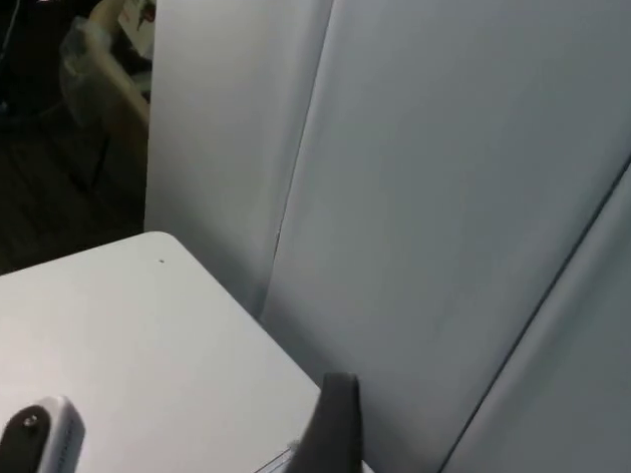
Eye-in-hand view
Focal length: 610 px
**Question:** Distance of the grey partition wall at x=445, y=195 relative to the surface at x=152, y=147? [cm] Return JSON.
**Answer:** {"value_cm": 68.0}

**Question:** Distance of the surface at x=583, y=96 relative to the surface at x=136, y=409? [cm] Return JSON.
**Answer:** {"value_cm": 63.0}

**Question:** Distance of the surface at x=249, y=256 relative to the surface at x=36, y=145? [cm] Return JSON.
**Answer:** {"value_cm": 189.4}

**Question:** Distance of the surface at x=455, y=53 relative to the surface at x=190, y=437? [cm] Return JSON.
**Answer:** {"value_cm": 55.5}

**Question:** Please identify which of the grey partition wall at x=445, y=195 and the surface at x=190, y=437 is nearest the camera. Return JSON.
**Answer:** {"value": "grey partition wall at x=445, y=195"}

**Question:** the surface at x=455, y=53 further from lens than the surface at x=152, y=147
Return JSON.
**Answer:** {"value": false}

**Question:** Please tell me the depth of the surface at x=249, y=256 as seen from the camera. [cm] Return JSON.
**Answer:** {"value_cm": 102.5}

